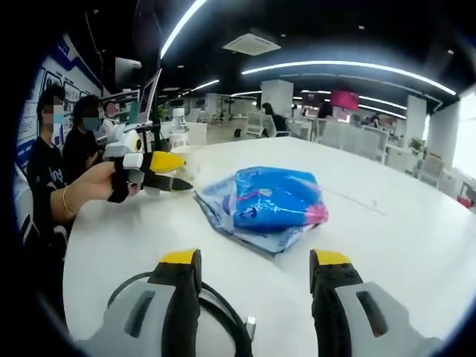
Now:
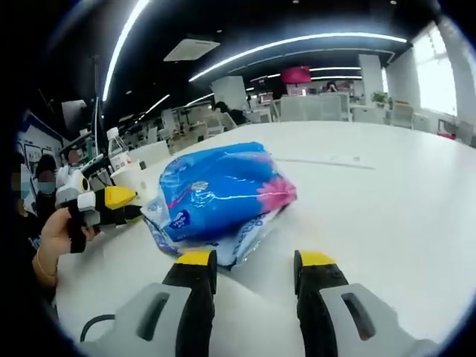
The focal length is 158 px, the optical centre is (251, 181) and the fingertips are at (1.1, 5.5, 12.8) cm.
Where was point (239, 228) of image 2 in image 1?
[285, 230]
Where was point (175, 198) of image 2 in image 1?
[242, 195]
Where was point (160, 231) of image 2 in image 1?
[215, 214]
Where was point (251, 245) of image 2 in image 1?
[292, 243]
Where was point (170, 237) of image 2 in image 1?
[233, 223]
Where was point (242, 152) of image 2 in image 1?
[302, 179]
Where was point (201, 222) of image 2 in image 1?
[263, 218]
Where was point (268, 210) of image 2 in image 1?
[307, 224]
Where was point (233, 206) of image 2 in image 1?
[288, 215]
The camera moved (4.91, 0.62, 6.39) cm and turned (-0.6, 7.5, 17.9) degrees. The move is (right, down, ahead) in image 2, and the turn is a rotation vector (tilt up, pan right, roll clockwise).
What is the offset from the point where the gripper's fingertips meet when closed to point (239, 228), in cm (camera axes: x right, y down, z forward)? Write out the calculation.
Match in image 1: (285, 230)
Lens distortion: too large to triangulate
Depth ≈ 14.1 cm
Right of the camera ≈ -1.2 cm
Down from the camera ≈ 4.4 cm
Offset = (right, down, depth) − fingertips = (-1.2, 4.4, 14.1) − (1.1, 5.5, 12.8) = (-2.3, -1.1, 1.3) cm
If I closed now, would that point be between the fingertips? maybe
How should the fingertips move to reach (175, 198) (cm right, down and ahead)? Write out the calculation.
Match in image 1: (242, 195)
Lens distortion: too large to triangulate
Depth ≈ 14.3 cm
Right of the camera ≈ -7.7 cm
Down from the camera ≈ 1.8 cm
Offset = (right, down, depth) − fingertips = (-7.7, 1.8, 14.3) − (1.1, 5.5, 12.8) = (-8.8, -3.7, 1.5) cm
If I closed now, would that point be between the fingertips? no
